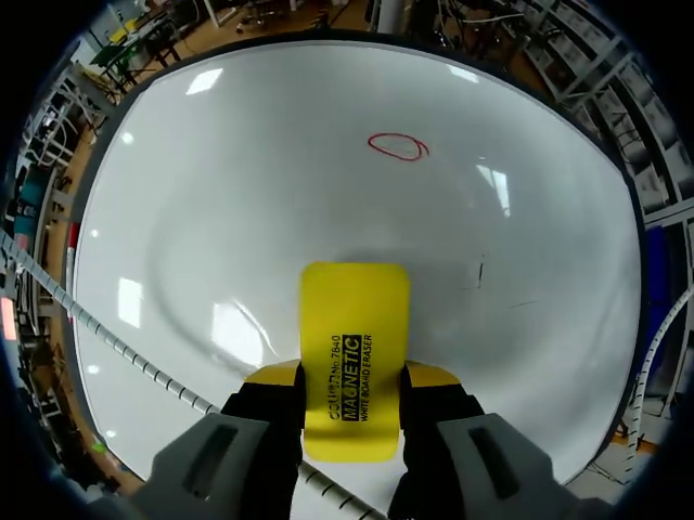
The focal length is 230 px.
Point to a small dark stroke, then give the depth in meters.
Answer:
(480, 272), 0.134 meters

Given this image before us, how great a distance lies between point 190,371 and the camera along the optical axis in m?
0.122

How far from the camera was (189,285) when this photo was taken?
0.129 metres

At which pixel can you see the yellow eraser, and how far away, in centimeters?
(356, 325), 9.0 centimeters

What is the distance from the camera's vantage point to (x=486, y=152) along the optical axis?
0.146m

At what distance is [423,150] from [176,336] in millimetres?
225

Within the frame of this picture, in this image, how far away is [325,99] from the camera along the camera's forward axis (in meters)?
0.148

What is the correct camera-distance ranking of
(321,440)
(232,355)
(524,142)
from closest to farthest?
(321,440)
(232,355)
(524,142)

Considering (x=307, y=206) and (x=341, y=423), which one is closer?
(x=341, y=423)

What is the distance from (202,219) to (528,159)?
0.909ft

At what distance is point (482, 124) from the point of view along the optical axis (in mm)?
150

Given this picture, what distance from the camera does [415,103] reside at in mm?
150

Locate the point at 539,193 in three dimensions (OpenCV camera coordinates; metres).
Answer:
(0.164, -0.063, 0.144)

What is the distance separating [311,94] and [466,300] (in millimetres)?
196

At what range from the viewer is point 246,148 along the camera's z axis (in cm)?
14.2

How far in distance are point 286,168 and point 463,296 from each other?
0.469 ft

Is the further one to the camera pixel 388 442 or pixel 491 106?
pixel 491 106

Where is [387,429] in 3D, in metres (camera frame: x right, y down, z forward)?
(0.016, 0.076, 0.084)

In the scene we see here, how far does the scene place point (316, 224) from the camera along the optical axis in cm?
13.6
